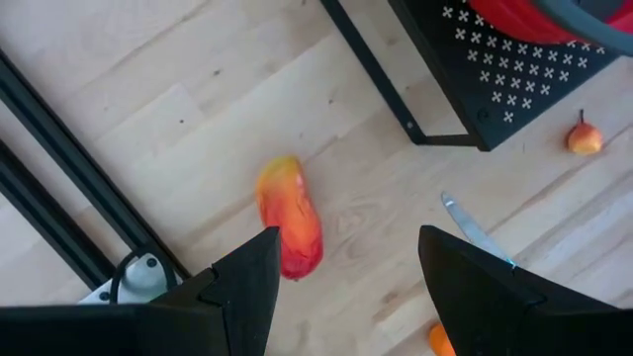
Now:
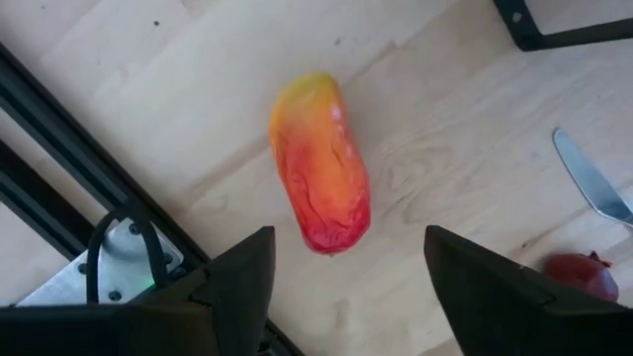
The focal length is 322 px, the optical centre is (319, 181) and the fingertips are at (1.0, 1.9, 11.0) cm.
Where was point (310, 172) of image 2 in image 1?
[282, 218]
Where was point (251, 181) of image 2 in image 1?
[239, 228]
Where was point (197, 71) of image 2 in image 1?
[206, 152]
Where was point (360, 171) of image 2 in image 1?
[315, 218]
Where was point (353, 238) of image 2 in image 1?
[311, 266]
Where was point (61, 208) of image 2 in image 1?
[91, 248]
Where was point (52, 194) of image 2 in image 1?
[85, 237]
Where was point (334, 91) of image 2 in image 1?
[298, 167]
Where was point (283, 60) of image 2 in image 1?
[265, 146]
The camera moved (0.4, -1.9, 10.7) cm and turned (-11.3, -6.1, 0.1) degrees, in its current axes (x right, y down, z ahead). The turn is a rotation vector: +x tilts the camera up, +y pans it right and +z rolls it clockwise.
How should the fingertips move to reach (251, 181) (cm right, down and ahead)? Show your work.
In image 1: (239, 228)
Lens distortion: small
Corrected for the turn = (239, 228) rotated by (11.3, 6.1, -0.1) degrees = (275, 164)
Parallax in x = 275 - 251 = 24 px
Pixels from centre = 275 - 319 = -44 px
Depth = (focal length * move right - pixels from centre * move ahead) / parallax = (322 * 0.4 - (-44) * 10.7) / 24 = (128.8 - (-470.8)) / 24 = 599.6 / 24 = 25.0 cm
Right of the camera = (x - centre x) * depth / focal length = (251 - 319) * 25.0 / 322 = -5.3 cm
Down from the camera = (y - centre y) * depth / focal length = (181 - 181) * 25.0 / 322 = 0.0 cm
Offset = (right, down, depth) - fingertips = (-5.3, 0.0, 25.0) - (1.0, 1.9, 11.0) = (-6.3, -1.9, 14.0) cm
Between the fingers? no
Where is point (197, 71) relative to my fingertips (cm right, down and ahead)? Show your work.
In image 1: (206, 152)
Lens distortion: small
Corrected for the turn = (206, 152) rotated by (11.3, 6.1, -0.1) degrees = (240, 88)
Parallax in x = 240 - 197 = 43 px
Pixels from centre = 240 - 319 = -79 px
Depth = (focal length * move right - pixels from centre * move ahead) / parallax = (322 * 0.4 - (-79) * 10.7) / 43 = (128.8 - (-845.3)) / 43 = 974.1 / 43 = 22.7 cm
Right of the camera = (x - centre x) * depth / focal length = (197 - 319) * 22.7 / 322 = -8.6 cm
Down from the camera = (y - centre y) * depth / focal length = (71 - 181) * 22.7 / 322 = -7.8 cm
Offset = (right, down, depth) - fingertips = (-8.6, -7.8, 22.7) - (1.0, 1.9, 11.0) = (-9.6, -9.7, 11.7) cm
Between the fingers? no
